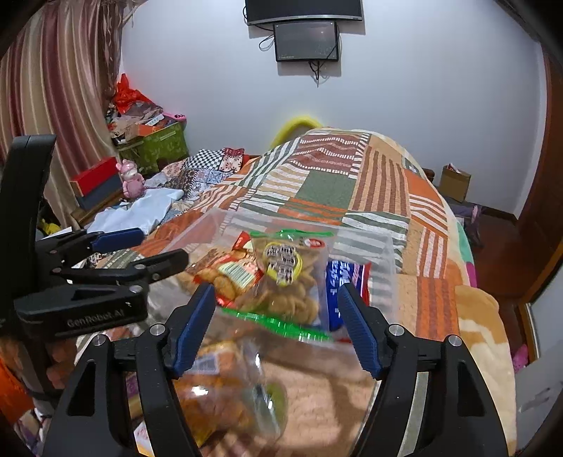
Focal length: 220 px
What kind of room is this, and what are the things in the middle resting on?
It looks like a bedroom, and the things are resting on a bed with a patterned cover.
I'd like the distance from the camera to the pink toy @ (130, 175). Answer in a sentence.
The camera's distance to the pink toy @ (130, 175) comes out to 86.7 centimeters.
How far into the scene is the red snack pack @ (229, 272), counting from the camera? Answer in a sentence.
From the viewpoint of this photo, the red snack pack @ (229, 272) is 21.0 centimeters away.
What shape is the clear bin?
Rectangular, with an open top
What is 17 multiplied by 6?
102
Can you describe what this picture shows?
Black gripper jaws are in front of a clear bin of packaged snacks on a patterned bed, with another packet near the jaws and piles of cloth and other items to the left.
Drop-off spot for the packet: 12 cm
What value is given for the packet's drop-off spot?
The drop-off spot for the packet is given as 12 cm.
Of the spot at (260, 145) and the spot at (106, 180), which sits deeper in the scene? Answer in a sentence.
Of the spot at (260, 145) and the spot at (106, 180), the one with the larger depth is the spot at (260, 145).
